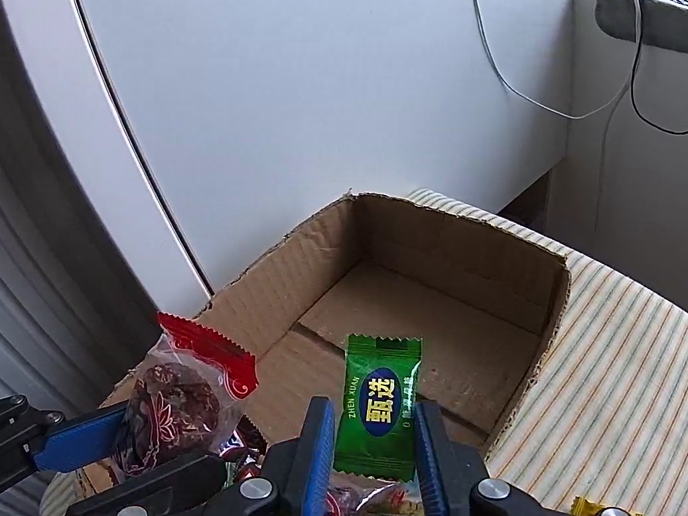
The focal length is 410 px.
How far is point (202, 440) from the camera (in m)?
0.110
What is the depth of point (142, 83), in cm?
18.2
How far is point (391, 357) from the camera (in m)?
0.125
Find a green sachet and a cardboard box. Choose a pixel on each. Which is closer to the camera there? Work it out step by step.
Green sachet: at (375, 434), depth ≈ 11.3 cm
Cardboard box: at (390, 267), depth ≈ 30.3 cm
Depths: 11.3 < 30.3
Answer: green sachet
